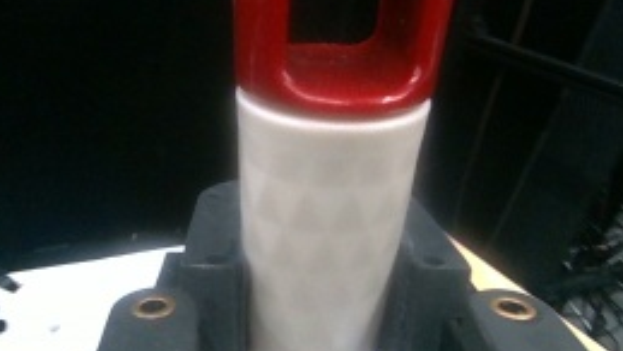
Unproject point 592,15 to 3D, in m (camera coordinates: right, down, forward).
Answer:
(0.565, -0.321, 1.136)

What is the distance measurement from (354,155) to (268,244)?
1.9 cm

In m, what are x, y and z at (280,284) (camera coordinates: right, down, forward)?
(-0.005, 0.016, 0.076)

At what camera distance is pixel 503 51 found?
3.966 feet

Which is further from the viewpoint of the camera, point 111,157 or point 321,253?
point 111,157

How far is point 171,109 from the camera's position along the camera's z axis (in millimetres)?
1200

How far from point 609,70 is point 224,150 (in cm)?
89.9

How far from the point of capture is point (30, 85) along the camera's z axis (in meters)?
1.004

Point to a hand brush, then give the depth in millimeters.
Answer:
(323, 284), 75 millimeters

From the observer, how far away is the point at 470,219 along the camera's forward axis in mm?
1416

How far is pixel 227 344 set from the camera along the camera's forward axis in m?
0.078

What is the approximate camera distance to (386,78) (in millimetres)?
69

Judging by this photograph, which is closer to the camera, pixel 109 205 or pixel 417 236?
pixel 417 236

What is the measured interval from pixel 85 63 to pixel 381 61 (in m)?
1.104

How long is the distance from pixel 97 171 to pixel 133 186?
9.7 centimetres

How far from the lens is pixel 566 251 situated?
1477mm

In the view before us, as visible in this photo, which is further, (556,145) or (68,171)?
(556,145)

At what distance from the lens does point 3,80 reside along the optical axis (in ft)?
3.198
